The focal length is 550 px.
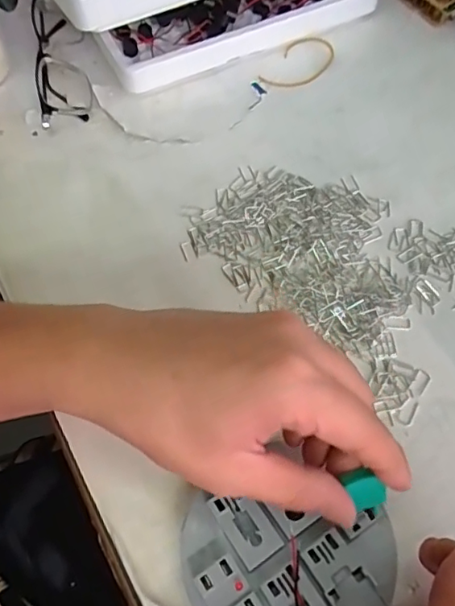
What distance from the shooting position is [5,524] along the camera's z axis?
14.78 inches

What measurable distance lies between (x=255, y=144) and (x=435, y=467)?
0.843 feet

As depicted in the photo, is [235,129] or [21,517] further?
[235,129]

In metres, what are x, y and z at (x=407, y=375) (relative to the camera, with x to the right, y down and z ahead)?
(0.107, 0.043, 0.324)

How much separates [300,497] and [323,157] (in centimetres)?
26.1

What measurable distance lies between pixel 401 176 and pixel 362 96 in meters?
0.085

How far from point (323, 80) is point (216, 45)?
0.091m

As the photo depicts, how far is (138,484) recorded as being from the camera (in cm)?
29.4

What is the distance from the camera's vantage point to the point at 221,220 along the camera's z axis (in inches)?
14.97

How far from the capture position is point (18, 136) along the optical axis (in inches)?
16.57

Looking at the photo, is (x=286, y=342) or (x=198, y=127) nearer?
(x=286, y=342)

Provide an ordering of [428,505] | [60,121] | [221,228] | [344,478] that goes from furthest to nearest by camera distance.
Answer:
1. [60,121]
2. [221,228]
3. [428,505]
4. [344,478]

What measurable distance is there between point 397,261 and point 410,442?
12.1 centimetres

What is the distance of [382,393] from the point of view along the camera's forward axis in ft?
1.047

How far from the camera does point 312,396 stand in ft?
0.674

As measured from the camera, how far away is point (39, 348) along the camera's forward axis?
24.0 cm

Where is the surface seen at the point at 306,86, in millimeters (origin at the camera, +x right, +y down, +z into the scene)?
(64, -177, 447)

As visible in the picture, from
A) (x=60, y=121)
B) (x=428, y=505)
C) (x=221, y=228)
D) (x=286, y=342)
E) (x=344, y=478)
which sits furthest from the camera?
(x=60, y=121)

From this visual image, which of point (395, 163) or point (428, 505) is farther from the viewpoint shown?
point (395, 163)

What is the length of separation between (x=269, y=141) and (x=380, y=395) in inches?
8.26

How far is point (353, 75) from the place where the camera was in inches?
17.69

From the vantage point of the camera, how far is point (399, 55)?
46.1 centimetres

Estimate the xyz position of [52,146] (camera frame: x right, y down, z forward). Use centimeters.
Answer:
(-13.1, -11.8, 41.6)
